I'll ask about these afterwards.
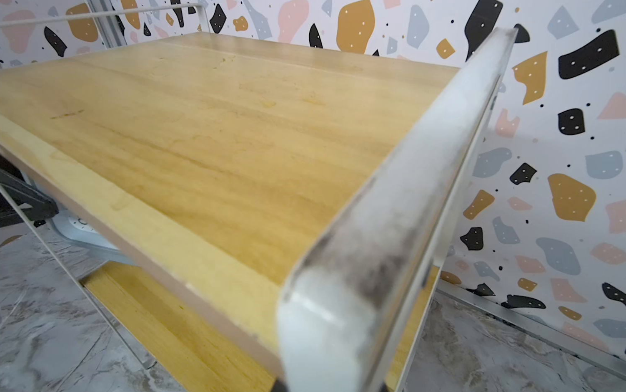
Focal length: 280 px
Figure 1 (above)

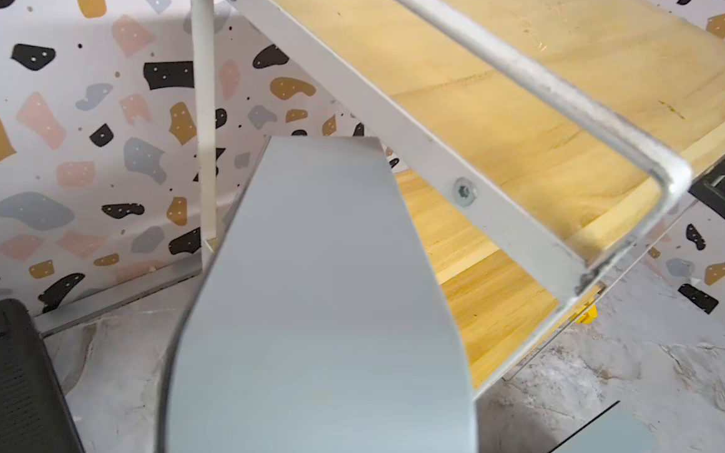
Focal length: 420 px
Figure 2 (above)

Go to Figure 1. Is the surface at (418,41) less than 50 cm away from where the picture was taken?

yes

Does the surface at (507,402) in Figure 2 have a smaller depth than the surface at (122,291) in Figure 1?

no

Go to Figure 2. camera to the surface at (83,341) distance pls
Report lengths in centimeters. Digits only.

38.1

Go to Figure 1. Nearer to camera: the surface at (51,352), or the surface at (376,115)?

surface at (376,115)

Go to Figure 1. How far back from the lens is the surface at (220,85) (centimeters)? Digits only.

15.9

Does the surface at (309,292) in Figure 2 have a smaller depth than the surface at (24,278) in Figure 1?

yes

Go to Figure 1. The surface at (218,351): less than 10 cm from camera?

no

